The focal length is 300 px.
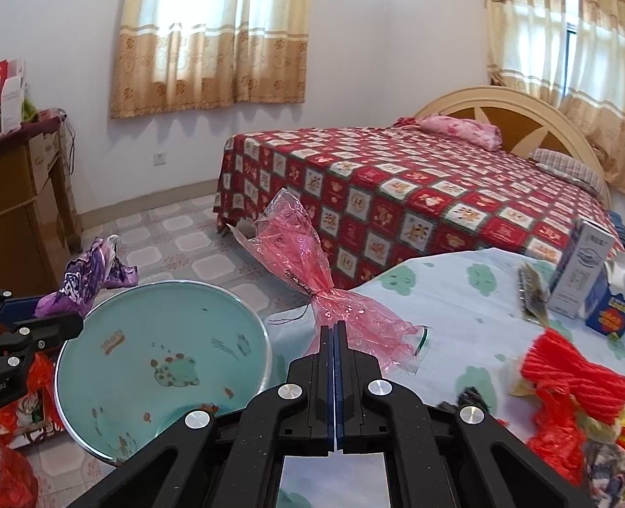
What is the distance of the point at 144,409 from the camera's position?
0.323 m

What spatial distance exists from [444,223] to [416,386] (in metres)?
0.476

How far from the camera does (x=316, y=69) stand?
225.1cm

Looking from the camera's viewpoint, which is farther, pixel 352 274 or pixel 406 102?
pixel 406 102

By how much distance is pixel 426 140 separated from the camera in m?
1.663

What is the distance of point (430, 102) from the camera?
234.9 centimetres

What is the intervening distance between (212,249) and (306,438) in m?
1.558

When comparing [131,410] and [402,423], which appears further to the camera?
[131,410]

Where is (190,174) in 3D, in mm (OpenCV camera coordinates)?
(-921, -601, 2051)

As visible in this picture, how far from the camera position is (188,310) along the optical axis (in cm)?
33.5

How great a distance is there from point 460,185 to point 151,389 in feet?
2.703

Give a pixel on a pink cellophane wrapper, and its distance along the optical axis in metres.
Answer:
(317, 274), 0.144 metres

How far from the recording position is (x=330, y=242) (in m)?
0.941

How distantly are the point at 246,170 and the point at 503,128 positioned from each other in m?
2.093

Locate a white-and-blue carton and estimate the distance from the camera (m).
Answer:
(581, 274), 0.261 m

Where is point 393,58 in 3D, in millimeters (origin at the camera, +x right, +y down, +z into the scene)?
(803, -2014, 2489)

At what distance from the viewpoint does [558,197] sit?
924 millimetres

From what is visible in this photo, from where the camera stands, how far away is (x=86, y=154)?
1.443 meters

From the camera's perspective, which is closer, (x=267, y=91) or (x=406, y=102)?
(x=267, y=91)

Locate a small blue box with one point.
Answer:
[612, 313]
